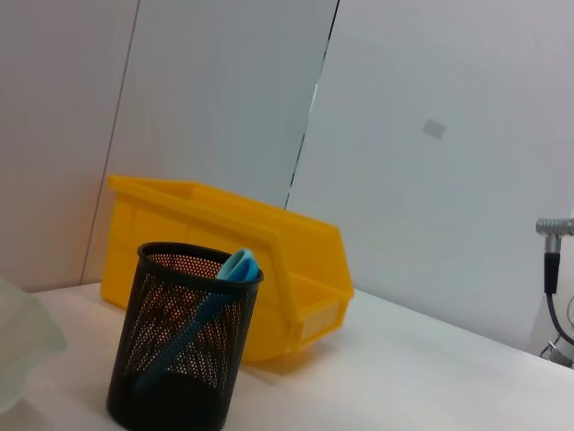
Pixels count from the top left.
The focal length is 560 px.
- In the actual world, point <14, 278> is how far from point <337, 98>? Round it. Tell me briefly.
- It's about 55 cm.
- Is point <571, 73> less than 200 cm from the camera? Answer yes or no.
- yes
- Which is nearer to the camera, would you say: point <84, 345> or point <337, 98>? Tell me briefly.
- The nearer one is point <84, 345>.
